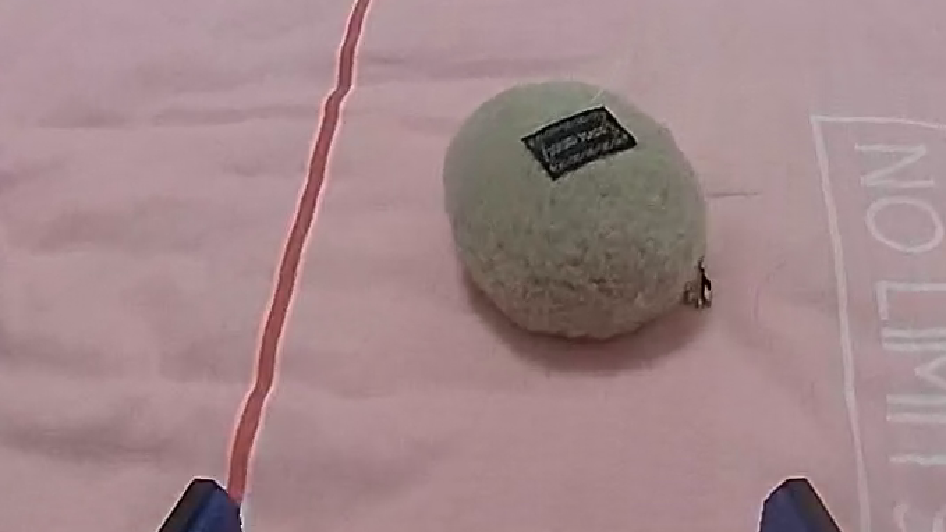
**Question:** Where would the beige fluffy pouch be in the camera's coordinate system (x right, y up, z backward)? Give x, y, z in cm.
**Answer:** (1.8, 1.6, -20.9)

